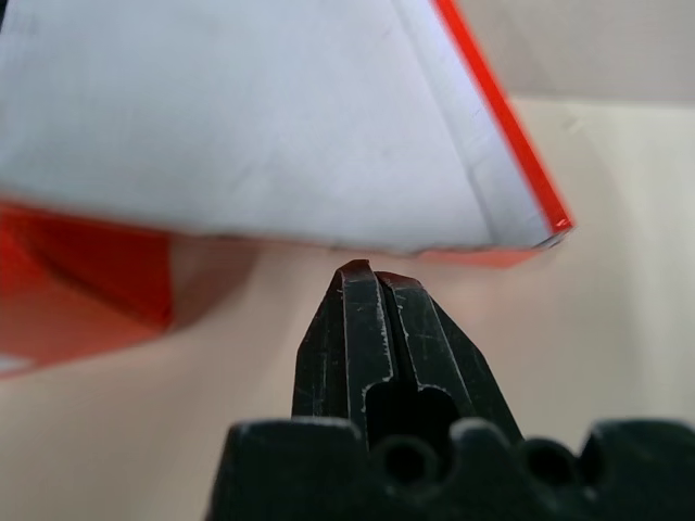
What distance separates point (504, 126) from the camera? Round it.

14 cm.

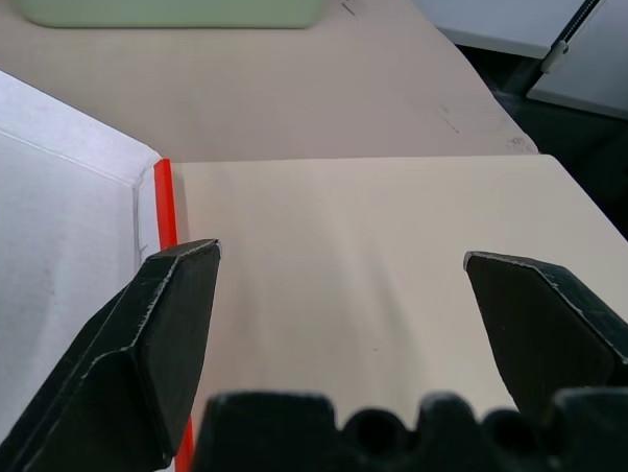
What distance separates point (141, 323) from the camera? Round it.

6 cm.

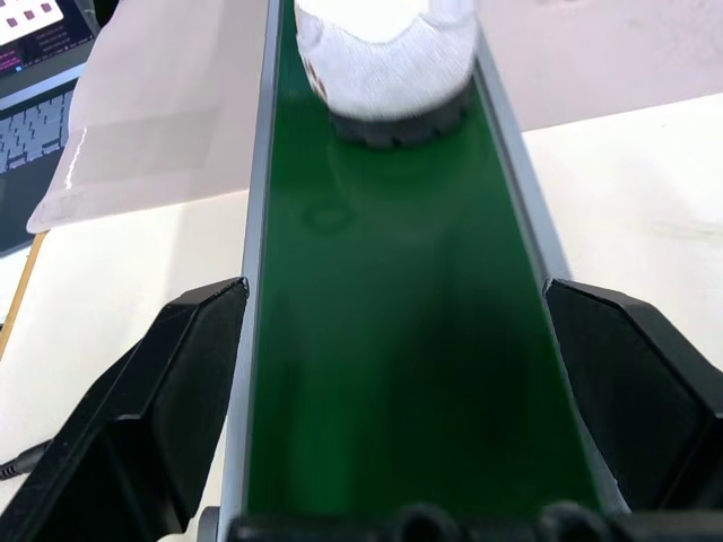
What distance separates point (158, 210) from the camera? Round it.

29 cm.

